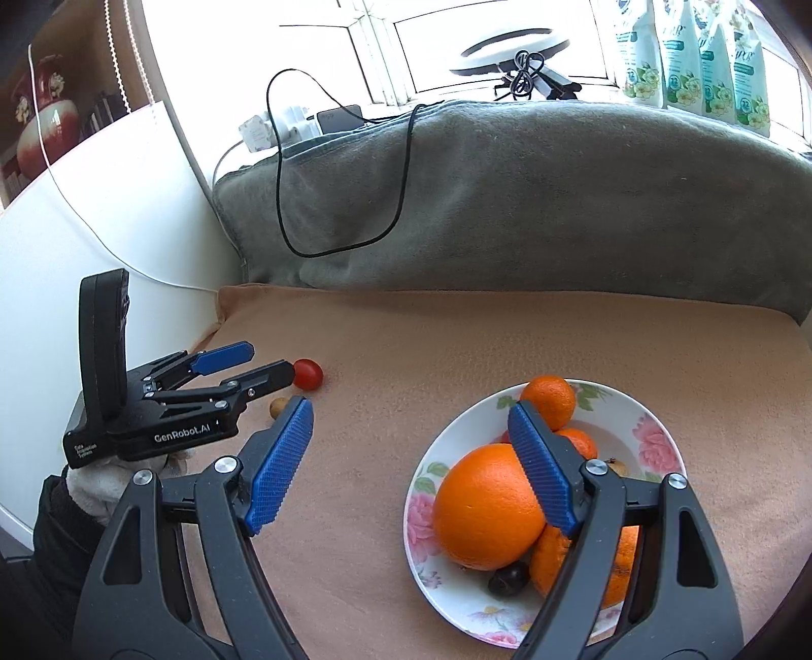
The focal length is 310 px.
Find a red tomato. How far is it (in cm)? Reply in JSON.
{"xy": [308, 379], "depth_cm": 29.7}
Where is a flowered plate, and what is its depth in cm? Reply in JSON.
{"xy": [627, 434], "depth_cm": 16.3}
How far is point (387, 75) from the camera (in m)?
0.79
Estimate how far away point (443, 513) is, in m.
0.14
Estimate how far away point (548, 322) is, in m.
0.27
